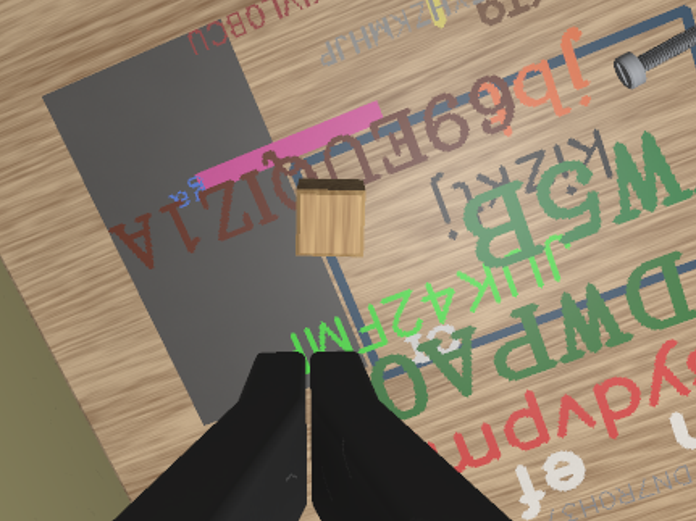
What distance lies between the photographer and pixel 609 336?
0.259 metres

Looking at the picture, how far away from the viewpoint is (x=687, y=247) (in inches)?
9.82

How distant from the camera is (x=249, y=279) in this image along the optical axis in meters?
0.249

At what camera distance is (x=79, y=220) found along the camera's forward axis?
0.792 feet

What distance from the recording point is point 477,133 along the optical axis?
236 millimetres

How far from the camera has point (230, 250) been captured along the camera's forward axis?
0.807ft

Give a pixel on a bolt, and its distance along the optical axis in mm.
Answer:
[658, 55], 222 mm

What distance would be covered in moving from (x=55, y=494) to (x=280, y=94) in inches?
17.69

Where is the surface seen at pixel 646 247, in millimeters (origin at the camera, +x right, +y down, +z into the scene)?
(104, -5, 249)

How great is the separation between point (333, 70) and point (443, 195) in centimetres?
5.7

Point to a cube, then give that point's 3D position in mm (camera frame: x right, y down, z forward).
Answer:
(330, 218), at (-6, -13, 221)

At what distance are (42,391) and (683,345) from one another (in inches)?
19.67

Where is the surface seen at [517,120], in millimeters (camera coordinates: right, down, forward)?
(57, -47, 235)

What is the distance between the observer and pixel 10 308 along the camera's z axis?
1.883 feet

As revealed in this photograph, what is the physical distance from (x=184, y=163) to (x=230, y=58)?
0.128ft

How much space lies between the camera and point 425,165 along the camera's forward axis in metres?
0.239
